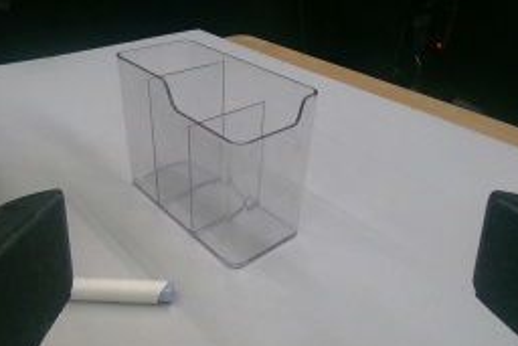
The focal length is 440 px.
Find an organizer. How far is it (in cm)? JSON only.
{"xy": [249, 116], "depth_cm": 27.4}
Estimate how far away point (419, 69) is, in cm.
208.7
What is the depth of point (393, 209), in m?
0.329
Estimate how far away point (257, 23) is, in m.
1.266
